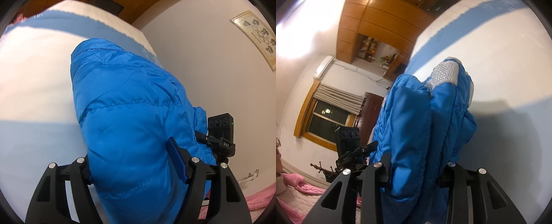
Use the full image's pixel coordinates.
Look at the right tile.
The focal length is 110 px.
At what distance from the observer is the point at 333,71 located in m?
2.30

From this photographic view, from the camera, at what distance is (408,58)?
235.4 centimetres

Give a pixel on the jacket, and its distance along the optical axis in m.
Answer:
[414,124], 0.070 m

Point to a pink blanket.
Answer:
(294, 179)

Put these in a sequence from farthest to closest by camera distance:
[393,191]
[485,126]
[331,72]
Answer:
[331,72] → [485,126] → [393,191]

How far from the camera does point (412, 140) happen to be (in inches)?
2.75

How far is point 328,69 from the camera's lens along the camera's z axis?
7.276 feet

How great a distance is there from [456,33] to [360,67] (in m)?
3.32

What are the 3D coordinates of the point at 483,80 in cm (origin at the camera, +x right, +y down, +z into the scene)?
(13.6, -7.4, 16.7)

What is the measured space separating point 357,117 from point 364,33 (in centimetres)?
207.0

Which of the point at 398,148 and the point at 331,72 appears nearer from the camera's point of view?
the point at 398,148

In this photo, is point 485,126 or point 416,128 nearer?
point 416,128

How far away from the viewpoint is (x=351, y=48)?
2064mm

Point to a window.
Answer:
(328, 117)

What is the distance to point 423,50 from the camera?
0.52 meters

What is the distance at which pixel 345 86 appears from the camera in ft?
8.05

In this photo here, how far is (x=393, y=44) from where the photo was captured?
1.96m

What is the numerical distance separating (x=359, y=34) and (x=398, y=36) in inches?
44.60

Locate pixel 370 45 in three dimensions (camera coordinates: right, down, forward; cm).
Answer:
(-126.2, -213.8, 239.8)

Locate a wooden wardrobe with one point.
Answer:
(379,22)

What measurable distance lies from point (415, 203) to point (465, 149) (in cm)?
12.5
